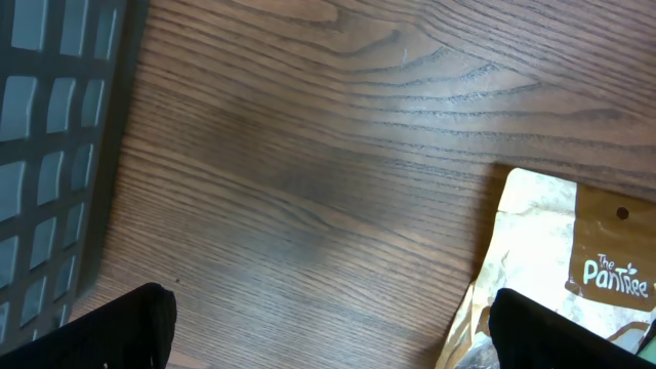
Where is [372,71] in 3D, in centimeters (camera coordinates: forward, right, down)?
(21.4, 2.8, -7.3)

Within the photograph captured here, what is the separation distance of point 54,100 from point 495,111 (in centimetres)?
24.1

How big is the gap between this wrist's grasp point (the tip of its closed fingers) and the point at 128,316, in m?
0.050

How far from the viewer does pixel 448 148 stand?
222 mm

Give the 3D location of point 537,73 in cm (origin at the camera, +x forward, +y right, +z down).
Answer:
(20.8, 13.1, -7.1)

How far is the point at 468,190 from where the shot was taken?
0.745ft

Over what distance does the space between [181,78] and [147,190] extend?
0.277ft

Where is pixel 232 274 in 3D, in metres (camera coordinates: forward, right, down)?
(0.252, -0.074, 0.067)

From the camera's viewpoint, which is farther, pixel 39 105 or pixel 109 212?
pixel 109 212

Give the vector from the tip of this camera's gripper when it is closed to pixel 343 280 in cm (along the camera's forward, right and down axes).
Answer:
(15.2, 1.2, 3.7)

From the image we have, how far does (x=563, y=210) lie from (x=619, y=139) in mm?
58

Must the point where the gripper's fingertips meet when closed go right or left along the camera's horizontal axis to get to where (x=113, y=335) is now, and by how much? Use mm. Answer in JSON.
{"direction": "left", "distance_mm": 47}

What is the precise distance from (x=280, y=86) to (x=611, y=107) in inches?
8.37

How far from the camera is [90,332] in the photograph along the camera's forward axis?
6.6cm

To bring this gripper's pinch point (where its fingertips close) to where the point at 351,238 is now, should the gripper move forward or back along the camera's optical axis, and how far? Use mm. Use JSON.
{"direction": "forward", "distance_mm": 144}

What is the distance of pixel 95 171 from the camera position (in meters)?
0.199

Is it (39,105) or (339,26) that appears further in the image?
(339,26)

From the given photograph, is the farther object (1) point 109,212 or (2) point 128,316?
(1) point 109,212

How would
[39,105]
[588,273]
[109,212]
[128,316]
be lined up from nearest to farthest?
[128,316] < [39,105] < [588,273] < [109,212]

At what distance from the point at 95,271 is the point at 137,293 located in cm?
21.7

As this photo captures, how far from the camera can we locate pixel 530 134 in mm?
217

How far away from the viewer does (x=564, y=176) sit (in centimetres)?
22.2

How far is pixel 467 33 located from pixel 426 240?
13.8 cm

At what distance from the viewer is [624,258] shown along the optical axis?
0.205m

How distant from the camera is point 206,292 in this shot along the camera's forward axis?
0.257 m

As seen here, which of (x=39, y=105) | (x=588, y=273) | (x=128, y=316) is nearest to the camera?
(x=128, y=316)

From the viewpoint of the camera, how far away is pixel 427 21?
0.673ft
